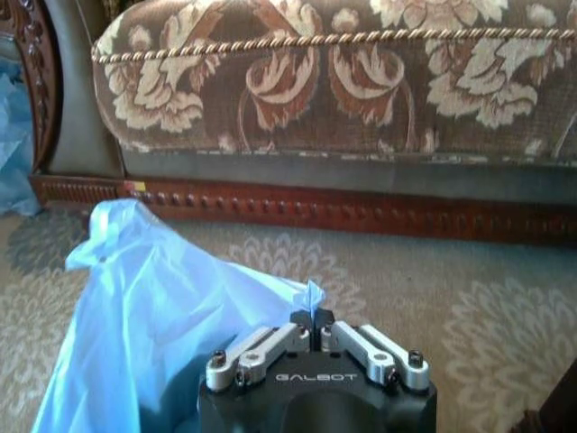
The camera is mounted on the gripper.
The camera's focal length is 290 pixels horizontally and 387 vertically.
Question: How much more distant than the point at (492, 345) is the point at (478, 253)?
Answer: Approximately 17.2 cm.

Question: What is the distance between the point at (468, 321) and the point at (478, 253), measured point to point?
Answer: Approximately 19.9 cm.

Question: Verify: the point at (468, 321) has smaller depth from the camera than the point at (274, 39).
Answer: Nope.

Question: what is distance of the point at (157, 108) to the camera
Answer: Approximately 57.3 cm.

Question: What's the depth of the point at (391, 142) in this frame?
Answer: Approximately 54.8 cm.

